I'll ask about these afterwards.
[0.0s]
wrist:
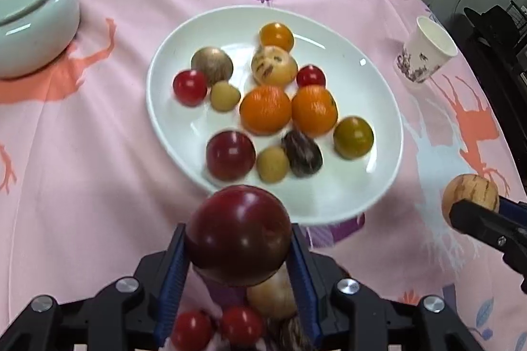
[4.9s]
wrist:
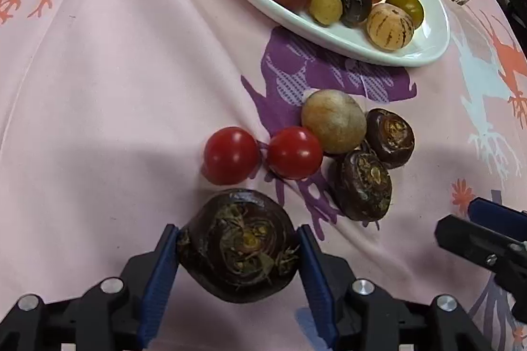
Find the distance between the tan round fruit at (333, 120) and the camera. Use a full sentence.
From the viewpoint of this photo, the tan round fruit at (333, 120) is 15.7 centimetres away.
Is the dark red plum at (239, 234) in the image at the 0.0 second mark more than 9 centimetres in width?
No
